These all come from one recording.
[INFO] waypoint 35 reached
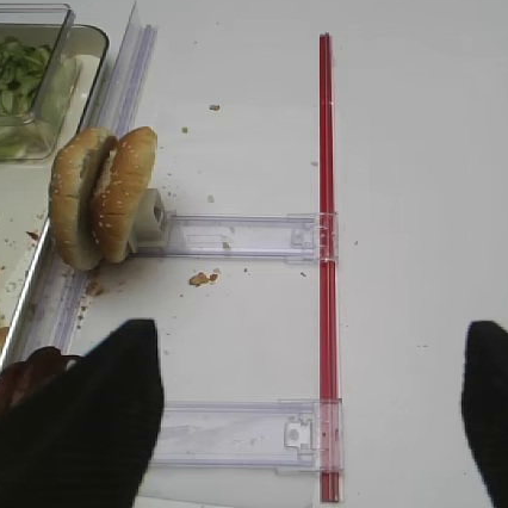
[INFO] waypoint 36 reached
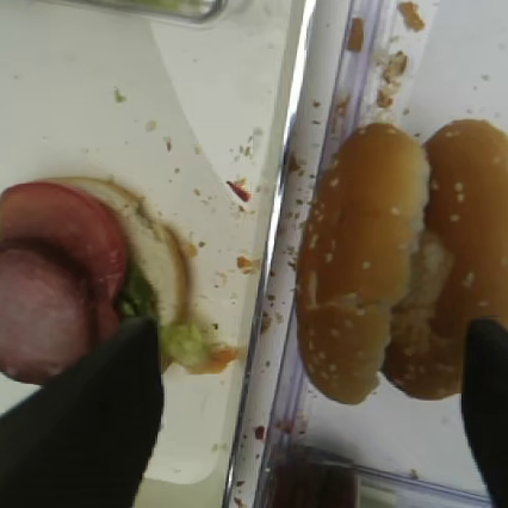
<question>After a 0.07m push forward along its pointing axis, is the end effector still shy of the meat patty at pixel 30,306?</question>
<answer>yep</answer>
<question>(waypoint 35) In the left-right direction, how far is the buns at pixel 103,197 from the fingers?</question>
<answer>left 0.119m</answer>
